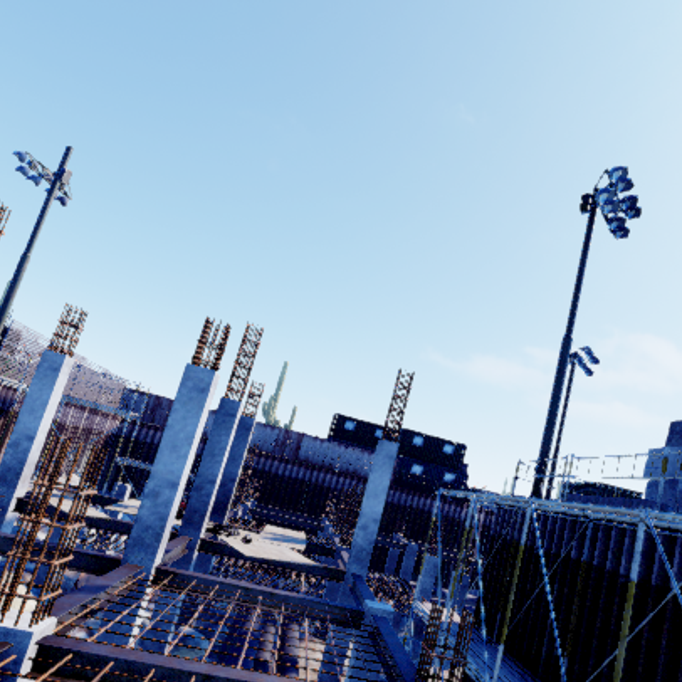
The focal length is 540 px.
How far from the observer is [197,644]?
17762 millimetres

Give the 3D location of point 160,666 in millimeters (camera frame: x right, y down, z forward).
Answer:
(-2052, 3768, 6142)

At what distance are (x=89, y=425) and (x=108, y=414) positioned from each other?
2325 millimetres

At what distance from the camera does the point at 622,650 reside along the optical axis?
258 inches

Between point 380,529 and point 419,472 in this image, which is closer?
point 380,529

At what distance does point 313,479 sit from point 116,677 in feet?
113

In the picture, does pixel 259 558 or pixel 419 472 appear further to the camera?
pixel 419 472

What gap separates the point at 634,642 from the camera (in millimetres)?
8580

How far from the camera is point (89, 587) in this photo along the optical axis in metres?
8.71

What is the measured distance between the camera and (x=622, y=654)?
21.4ft

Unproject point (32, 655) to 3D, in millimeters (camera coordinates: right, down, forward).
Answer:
(-3406, 3561, 6187)

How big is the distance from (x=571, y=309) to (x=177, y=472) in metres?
13.5

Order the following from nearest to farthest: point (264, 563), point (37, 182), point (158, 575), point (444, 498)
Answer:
1. point (158, 575)
2. point (264, 563)
3. point (37, 182)
4. point (444, 498)

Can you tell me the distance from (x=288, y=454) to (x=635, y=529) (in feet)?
116

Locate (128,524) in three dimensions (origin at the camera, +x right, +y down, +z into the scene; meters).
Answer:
(-6.00, 5.39, 15.95)

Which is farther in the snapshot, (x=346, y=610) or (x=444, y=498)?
(x=444, y=498)

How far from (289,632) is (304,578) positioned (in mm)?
5775

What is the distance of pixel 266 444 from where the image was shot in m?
43.0

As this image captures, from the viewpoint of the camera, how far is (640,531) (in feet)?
22.9

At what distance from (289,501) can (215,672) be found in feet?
114

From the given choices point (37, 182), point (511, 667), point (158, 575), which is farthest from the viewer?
point (37, 182)

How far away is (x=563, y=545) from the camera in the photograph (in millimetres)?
11956

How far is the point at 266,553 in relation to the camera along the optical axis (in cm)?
1563
